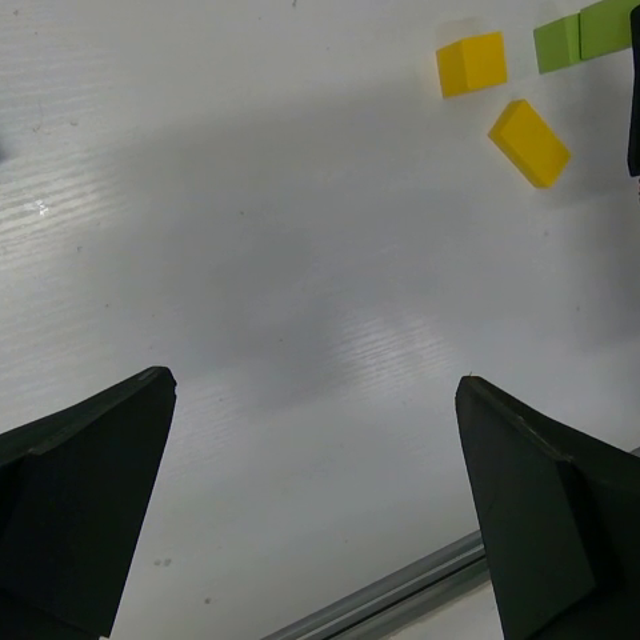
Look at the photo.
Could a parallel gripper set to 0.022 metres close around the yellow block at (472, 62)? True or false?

False.

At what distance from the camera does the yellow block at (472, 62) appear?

26.7 centimetres.

